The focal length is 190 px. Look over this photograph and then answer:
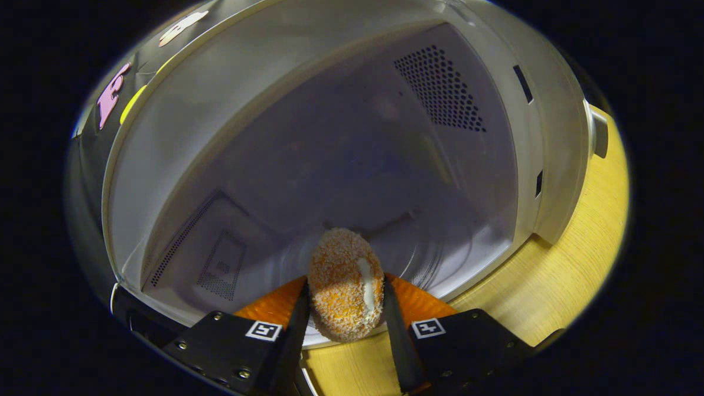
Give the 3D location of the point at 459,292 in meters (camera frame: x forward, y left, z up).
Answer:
(0.123, -0.093, -0.092)

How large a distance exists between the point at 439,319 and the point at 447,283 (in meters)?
0.073

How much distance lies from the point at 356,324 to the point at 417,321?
0.164 ft

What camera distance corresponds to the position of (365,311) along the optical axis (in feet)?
0.327

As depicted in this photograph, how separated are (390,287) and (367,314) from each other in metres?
0.027

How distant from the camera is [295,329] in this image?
0.067 metres

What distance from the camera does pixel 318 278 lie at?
0.113 meters

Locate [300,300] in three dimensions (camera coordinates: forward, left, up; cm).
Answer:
(9.6, 3.1, -7.1)

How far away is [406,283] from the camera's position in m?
0.115

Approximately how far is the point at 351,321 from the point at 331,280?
0.035 metres

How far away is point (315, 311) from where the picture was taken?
0.104 m

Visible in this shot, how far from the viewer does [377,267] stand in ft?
0.382

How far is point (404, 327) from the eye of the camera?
66 mm

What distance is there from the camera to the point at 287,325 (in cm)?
6.7

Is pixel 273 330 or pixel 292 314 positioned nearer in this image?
pixel 273 330

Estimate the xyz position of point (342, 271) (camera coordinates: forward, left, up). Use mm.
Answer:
(112, 6, -54)

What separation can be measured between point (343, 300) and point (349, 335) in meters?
0.034

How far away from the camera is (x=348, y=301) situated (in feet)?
0.331

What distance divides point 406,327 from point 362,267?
0.054 meters
